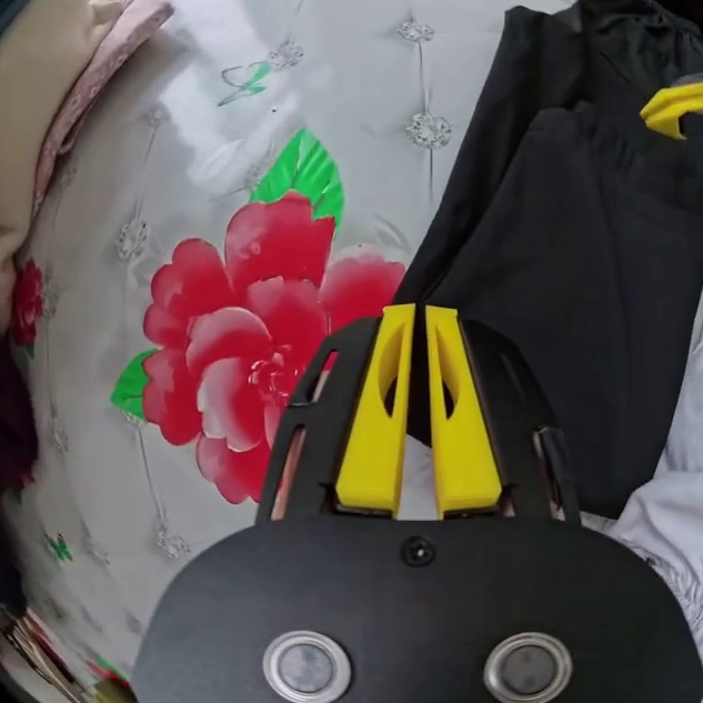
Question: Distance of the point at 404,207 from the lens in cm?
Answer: ~22.4 cm

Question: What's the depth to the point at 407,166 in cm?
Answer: ~22.2 cm

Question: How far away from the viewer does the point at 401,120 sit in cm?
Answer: ~22.0 cm

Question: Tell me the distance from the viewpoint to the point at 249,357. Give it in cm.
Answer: ~23.7 cm

